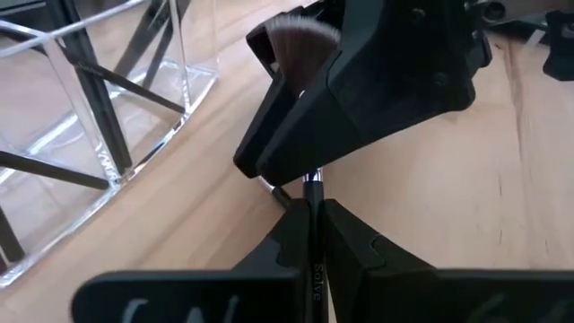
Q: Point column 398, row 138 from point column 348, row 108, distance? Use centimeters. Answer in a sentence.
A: The distance of point column 398, row 138 from point column 348, row 108 is about 11.7 centimeters.
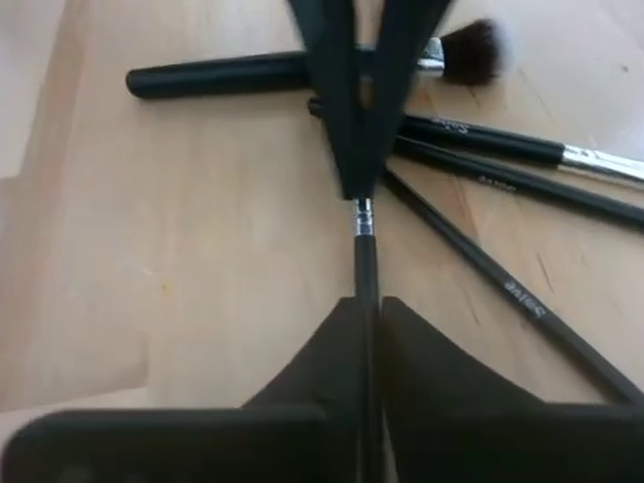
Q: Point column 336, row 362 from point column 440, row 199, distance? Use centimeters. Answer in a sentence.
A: The distance of point column 336, row 362 from point column 440, row 199 is about 7.2 centimeters.
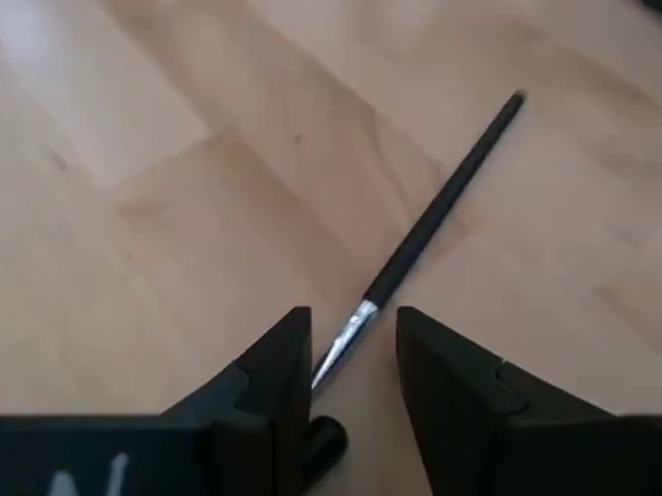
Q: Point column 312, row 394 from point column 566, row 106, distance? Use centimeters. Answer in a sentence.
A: The distance of point column 312, row 394 from point column 566, row 106 is about 14.3 centimeters.
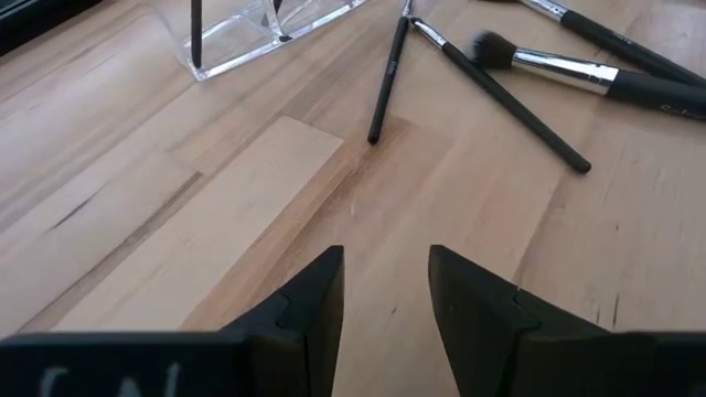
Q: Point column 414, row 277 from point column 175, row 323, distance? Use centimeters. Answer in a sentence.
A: The distance of point column 414, row 277 from point column 175, row 323 is about 9.0 centimeters.
